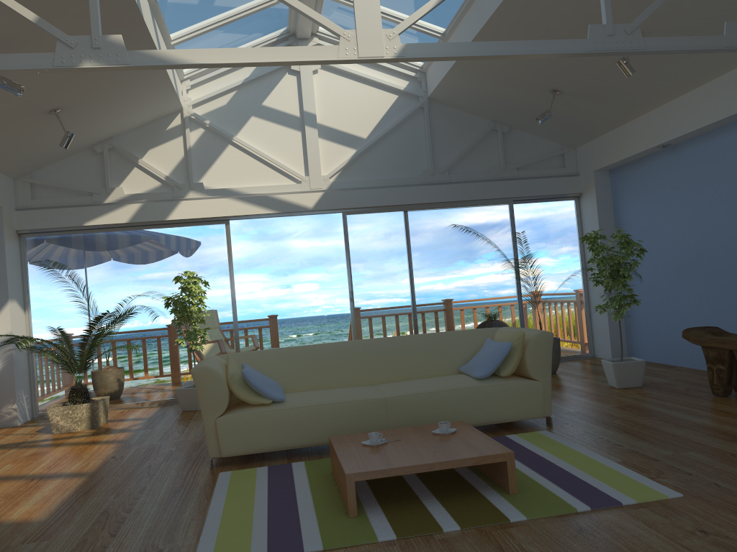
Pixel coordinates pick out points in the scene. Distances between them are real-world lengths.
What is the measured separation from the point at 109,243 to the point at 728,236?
6146mm

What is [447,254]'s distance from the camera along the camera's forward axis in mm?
7494

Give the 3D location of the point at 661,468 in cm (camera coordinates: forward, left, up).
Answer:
(321, -148, -97)

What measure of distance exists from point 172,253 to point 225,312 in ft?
2.87

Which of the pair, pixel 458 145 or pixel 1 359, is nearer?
pixel 1 359

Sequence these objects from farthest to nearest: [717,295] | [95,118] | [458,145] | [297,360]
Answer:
[458,145], [95,118], [717,295], [297,360]

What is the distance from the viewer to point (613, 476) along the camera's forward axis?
10.2ft

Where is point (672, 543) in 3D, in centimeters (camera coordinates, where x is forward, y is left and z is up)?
(234, -111, -98)

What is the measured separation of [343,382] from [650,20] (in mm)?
3563

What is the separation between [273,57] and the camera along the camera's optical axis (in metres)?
3.28

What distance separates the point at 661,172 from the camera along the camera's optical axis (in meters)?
6.50

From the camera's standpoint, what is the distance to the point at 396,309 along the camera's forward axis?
7.37 m

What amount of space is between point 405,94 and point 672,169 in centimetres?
304

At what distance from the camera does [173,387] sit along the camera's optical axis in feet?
23.0

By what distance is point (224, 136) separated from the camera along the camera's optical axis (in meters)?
7.18

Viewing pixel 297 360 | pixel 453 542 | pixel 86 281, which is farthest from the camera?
pixel 86 281

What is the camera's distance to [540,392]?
4301mm

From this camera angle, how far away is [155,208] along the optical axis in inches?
273

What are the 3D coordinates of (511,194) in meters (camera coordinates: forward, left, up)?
(7.57, -1.69, 0.97)

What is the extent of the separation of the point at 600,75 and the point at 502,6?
1.29m

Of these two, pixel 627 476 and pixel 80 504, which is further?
pixel 80 504

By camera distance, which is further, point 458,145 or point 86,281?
point 458,145

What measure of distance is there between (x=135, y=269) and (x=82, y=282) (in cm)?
57
